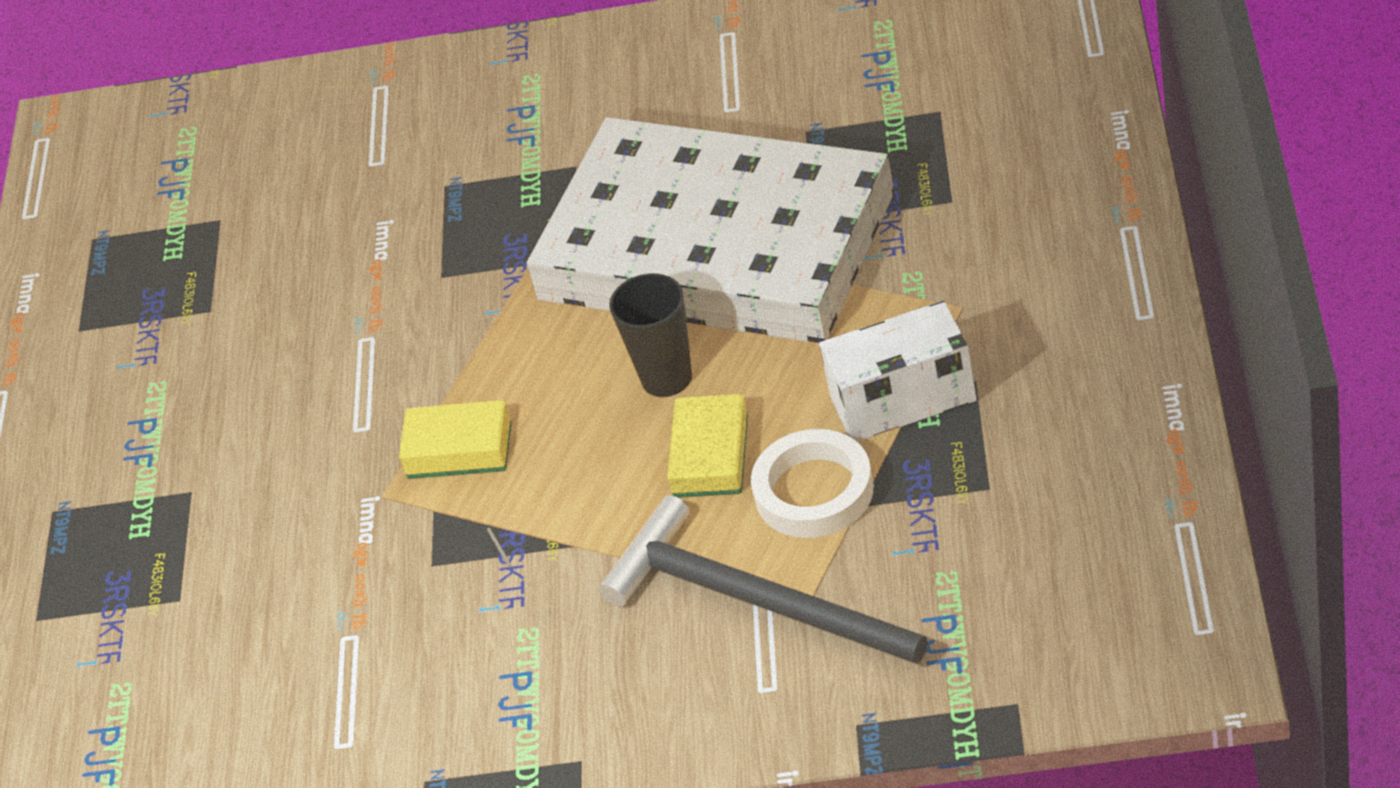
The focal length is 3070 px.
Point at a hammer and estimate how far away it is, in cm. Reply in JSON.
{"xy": [746, 587], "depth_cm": 263.3}
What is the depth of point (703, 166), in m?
2.959
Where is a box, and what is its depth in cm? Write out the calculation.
Pixel: (716, 226)
Edge pixels: (559, 203), (867, 250)
Size in the image = √((867 - 559)² + (250 - 203)²) = 312 px
Physical size ≈ 30.4 cm
Distance = focal length × physical size / size in the image = 3070 × 30.4 / 312 = 299.1 cm
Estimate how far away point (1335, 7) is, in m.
4.252
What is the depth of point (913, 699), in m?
2.554
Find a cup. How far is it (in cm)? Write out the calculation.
Pixel: (654, 331)
Edge pixels: (636, 276), (682, 390)
Size in the image = √((682 - 636)² + (390 - 276)²) = 123 px
Physical size ≈ 11.4 cm
Distance = focal length × physical size / size in the image = 3070 × 11.4 / 123 = 284.5 cm
